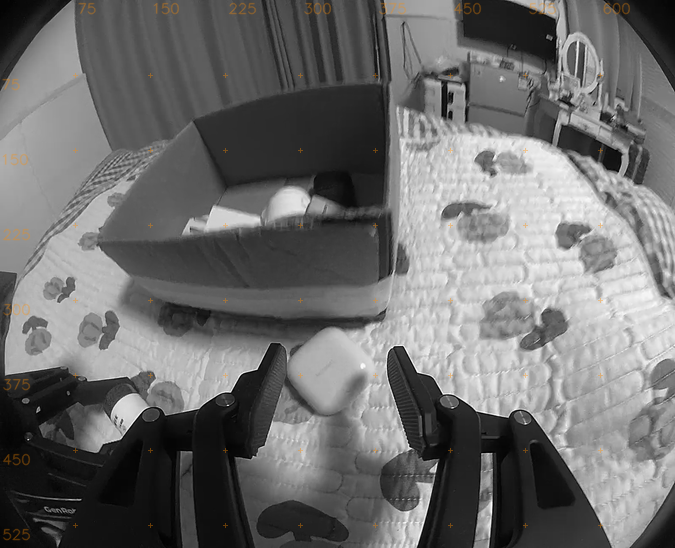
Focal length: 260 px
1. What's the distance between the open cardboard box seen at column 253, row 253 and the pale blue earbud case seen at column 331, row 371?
About 0.080 metres
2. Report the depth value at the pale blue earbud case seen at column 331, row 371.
About 0.145 metres
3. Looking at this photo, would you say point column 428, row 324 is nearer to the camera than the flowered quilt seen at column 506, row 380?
No
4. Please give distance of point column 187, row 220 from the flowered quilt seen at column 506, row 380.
About 0.321 metres
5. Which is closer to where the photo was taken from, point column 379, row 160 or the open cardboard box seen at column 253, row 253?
The open cardboard box seen at column 253, row 253
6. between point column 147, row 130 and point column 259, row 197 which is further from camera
Point column 147, row 130
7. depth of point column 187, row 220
About 0.246 metres
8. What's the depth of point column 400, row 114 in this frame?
About 0.355 metres
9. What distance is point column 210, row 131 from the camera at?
About 0.236 metres
